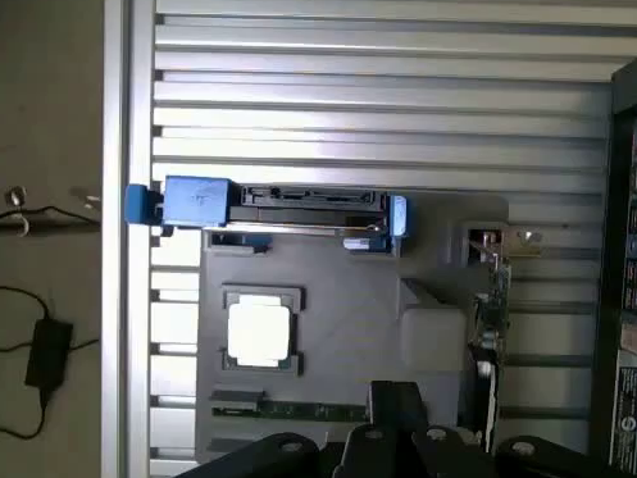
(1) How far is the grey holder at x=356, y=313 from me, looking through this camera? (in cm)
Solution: 35.7 centimeters.
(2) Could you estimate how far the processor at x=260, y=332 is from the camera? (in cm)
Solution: 34.9 centimeters.
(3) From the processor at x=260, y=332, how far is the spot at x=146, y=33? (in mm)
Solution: 232 millimeters.
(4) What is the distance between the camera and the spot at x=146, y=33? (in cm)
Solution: 37.9 centimeters.
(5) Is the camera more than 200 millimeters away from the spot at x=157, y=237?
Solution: Yep.
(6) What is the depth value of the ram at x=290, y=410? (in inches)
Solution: 14.1 inches.
